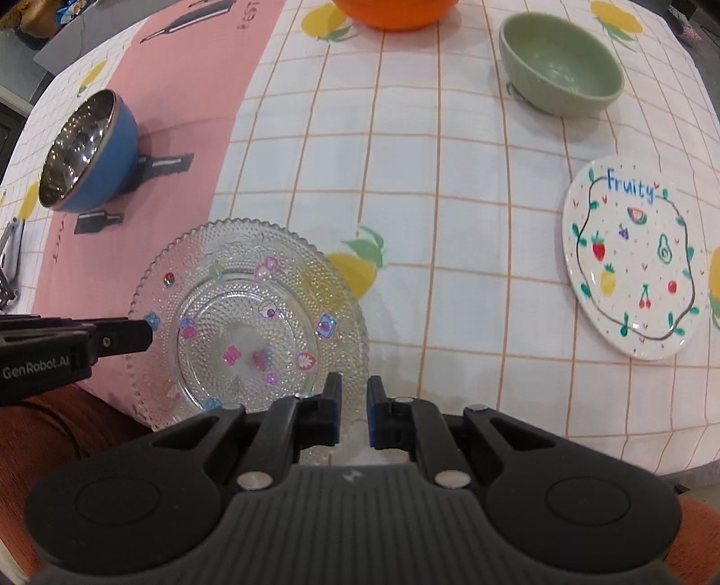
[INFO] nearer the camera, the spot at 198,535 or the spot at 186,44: the spot at 198,535
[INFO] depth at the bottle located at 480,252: not in view
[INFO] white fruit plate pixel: 635,261
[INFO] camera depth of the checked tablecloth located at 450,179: 21 centimeters
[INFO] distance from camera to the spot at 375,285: 21 centimeters
